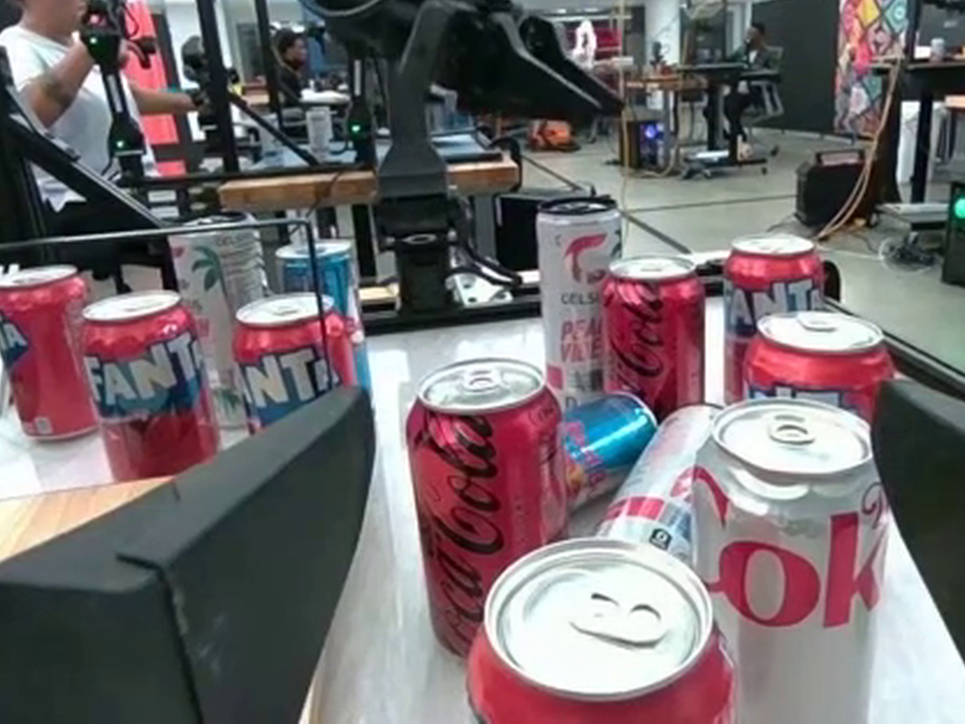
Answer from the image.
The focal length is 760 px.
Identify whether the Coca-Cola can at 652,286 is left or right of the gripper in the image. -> Right.
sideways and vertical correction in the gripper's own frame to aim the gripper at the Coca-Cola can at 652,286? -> 2.0 in right / 3.4 in down.
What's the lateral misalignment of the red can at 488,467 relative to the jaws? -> 1.3 in left.
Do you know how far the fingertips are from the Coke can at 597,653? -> 3.3 in.
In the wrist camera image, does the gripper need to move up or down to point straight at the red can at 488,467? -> Down.
